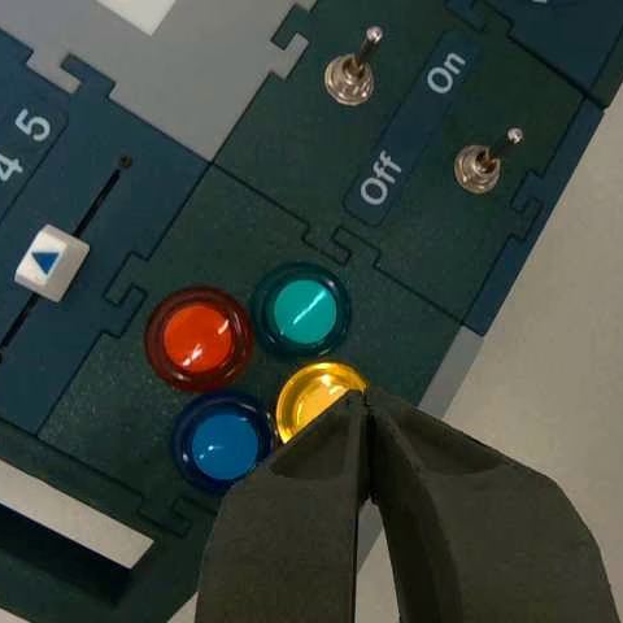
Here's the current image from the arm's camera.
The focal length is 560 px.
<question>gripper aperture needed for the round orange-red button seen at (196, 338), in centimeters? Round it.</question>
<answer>3 centimeters.</answer>
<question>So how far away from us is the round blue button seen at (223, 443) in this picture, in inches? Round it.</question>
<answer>7 inches.</answer>
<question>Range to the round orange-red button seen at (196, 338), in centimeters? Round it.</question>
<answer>17 centimeters.</answer>
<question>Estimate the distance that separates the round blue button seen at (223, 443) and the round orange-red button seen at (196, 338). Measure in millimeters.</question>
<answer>33 millimeters.</answer>
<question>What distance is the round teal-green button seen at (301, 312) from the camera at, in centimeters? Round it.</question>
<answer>17 centimeters.</answer>
